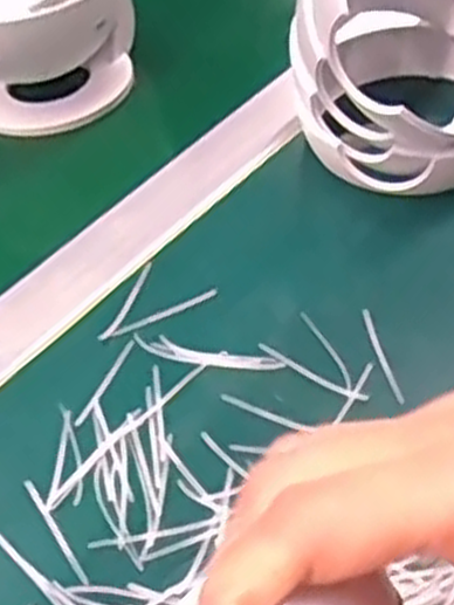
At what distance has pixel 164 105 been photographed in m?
0.615

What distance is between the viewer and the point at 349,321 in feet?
1.266

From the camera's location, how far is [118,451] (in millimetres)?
358

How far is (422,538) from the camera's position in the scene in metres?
0.153

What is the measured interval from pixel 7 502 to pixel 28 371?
0.065 metres

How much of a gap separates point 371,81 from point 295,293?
0.170m

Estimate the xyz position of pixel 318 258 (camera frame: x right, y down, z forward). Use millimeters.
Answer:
(42, -20, 415)

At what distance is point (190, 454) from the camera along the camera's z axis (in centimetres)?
35.0

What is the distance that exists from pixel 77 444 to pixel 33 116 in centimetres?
23.9

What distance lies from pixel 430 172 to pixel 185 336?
137 millimetres

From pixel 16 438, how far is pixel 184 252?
4.48 inches

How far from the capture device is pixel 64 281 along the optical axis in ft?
1.421

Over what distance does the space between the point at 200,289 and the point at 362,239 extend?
7.7 cm

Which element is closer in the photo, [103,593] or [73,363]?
[103,593]

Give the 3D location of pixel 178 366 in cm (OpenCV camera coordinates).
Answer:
(-1.9, 2.7, 38.4)

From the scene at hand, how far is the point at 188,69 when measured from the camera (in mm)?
630

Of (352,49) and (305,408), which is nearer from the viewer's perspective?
(305,408)

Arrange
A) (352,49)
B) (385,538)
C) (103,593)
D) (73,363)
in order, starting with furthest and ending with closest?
(352,49) > (73,363) > (103,593) > (385,538)

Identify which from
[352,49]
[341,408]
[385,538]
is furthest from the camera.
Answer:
[352,49]

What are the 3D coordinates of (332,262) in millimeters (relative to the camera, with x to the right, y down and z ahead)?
(48, -18, 412)

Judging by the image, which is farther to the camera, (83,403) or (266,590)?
(83,403)

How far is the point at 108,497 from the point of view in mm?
344

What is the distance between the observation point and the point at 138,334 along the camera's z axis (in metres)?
0.400
